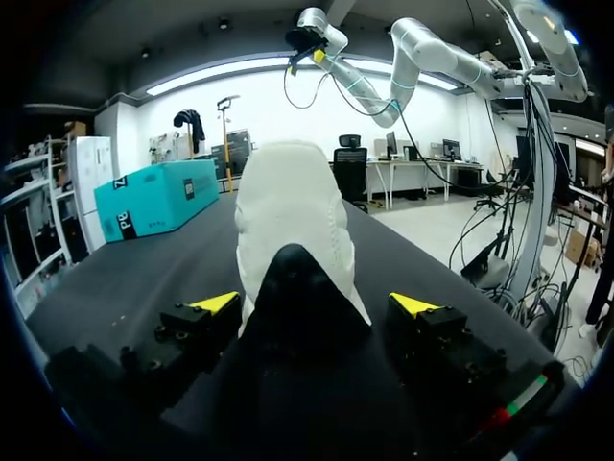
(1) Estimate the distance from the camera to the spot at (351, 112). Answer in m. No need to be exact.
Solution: It's 3.0 m away.
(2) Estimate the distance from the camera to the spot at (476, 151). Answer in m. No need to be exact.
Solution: It's 3.1 m away.
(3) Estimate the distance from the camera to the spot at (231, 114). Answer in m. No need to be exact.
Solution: It's 2.7 m away.
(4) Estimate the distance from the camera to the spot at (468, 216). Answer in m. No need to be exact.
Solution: It's 2.4 m away.
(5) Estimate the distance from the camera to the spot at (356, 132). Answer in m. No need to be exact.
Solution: It's 3.1 m away.
